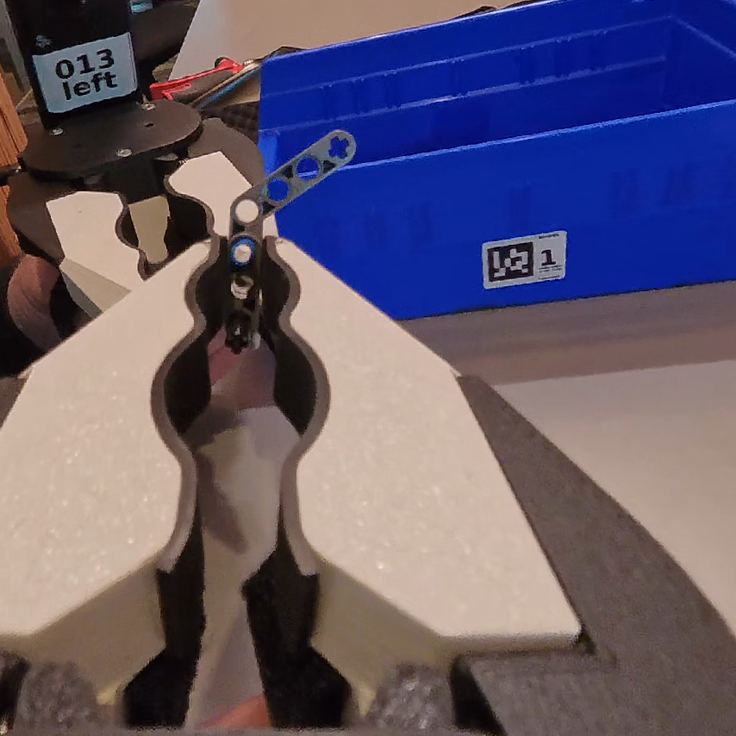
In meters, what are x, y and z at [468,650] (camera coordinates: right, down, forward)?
(0.008, 0.025, 0.068)

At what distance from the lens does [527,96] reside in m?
0.508

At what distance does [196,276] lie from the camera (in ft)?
0.367

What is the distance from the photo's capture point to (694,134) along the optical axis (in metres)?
0.325

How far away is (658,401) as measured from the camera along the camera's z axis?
33.5 cm

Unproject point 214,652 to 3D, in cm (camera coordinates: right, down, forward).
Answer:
(-5.9, 10.5, 26.0)

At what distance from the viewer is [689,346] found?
35.9cm

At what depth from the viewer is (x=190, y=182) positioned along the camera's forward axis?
0.236m

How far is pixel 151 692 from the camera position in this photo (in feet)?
0.808

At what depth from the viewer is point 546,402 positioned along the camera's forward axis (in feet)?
1.116

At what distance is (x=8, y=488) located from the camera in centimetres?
7.2
